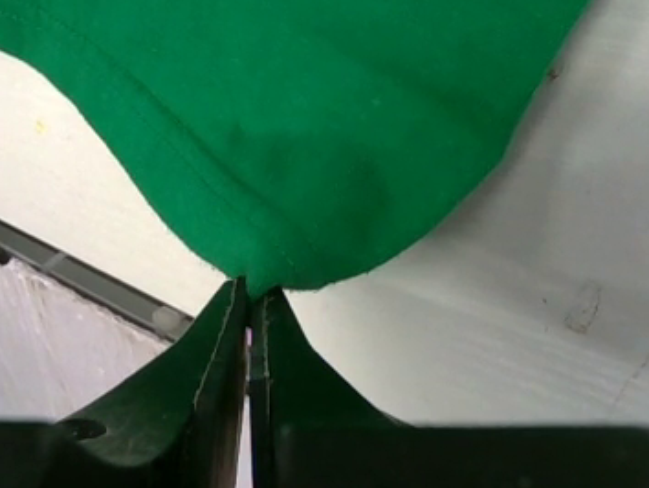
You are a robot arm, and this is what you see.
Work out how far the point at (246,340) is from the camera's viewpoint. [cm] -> 11.6
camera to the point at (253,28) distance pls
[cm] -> 16.2
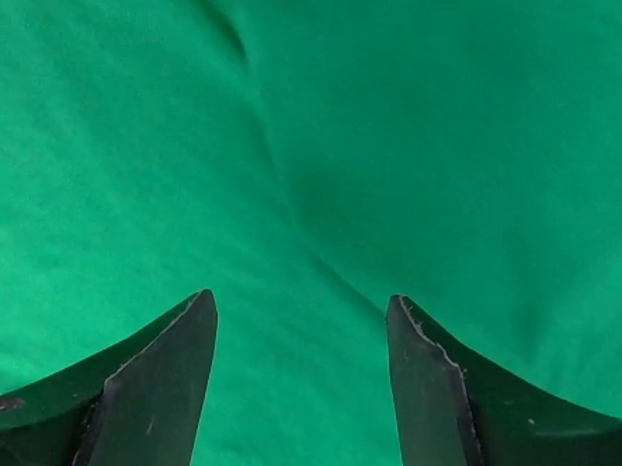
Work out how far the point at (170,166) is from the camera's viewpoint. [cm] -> 21.6
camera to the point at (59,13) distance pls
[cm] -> 20.9
